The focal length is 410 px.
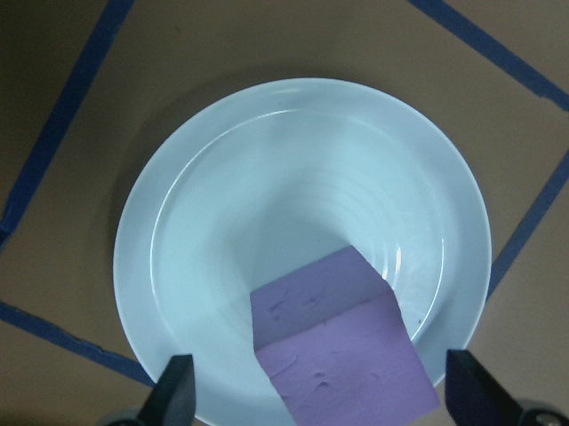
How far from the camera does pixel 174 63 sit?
19.4 centimetres

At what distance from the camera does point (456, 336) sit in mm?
219

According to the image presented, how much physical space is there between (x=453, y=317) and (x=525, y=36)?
0.498 feet

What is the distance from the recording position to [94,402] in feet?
0.72

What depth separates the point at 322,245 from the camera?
212 mm

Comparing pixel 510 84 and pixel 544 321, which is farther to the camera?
pixel 544 321

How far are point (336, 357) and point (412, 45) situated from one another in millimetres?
153

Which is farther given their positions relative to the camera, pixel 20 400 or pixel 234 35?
pixel 20 400

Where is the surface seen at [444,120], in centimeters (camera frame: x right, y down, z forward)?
(8.1, -4.8, 21.5)

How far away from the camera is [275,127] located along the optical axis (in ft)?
0.65

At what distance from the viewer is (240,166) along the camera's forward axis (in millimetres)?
201

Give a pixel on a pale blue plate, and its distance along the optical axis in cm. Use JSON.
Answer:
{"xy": [302, 249], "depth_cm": 21.1}

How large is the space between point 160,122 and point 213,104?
29 mm

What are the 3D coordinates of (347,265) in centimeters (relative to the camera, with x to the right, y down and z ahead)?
(2.8, 2.5, 19.4)

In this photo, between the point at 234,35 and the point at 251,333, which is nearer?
the point at 234,35

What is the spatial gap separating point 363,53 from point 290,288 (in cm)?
12.0

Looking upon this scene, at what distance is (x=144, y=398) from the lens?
22.2 centimetres

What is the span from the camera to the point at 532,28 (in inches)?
8.30
